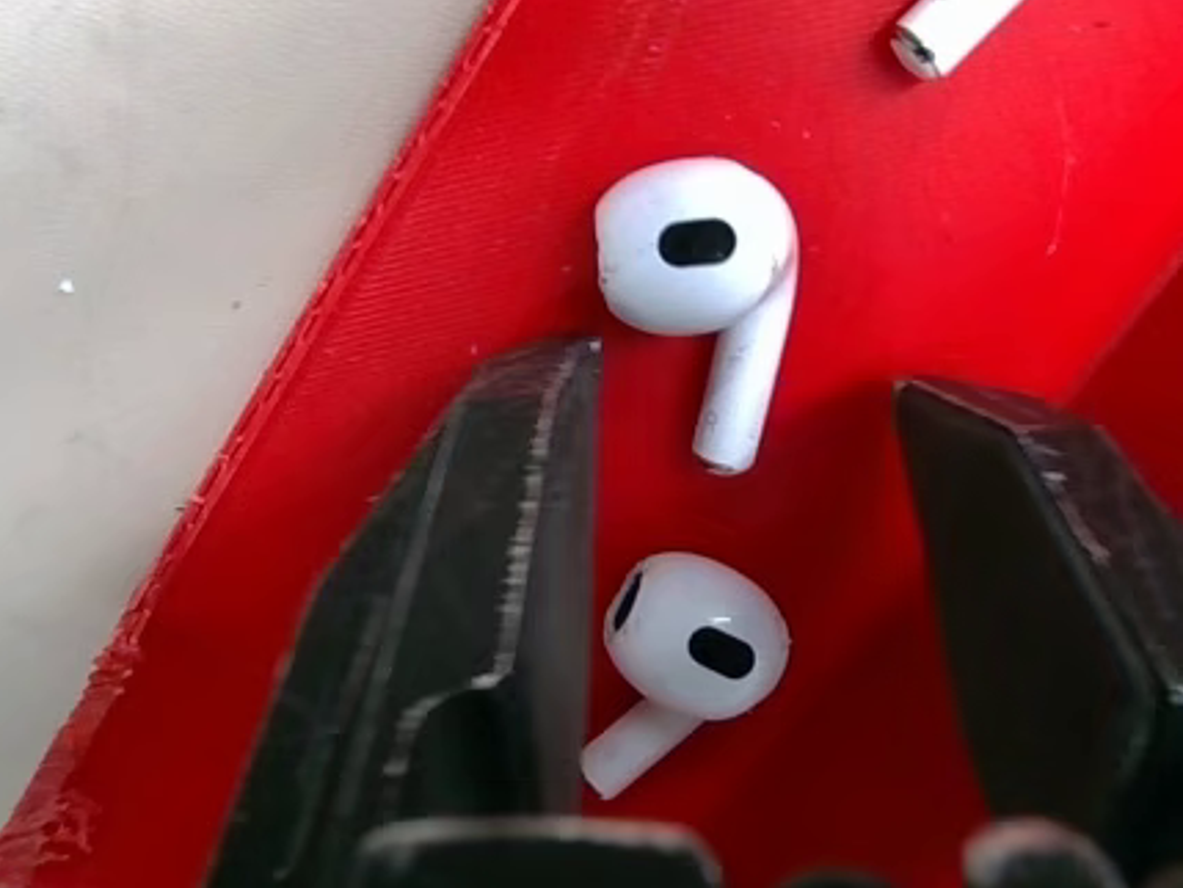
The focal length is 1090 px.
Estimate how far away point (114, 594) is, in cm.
10.6
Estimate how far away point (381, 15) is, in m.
0.092
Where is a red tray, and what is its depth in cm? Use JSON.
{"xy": [1068, 224], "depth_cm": 10.5}
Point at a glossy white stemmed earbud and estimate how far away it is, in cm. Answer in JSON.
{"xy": [696, 233], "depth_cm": 9.0}
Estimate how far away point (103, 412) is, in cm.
10.0
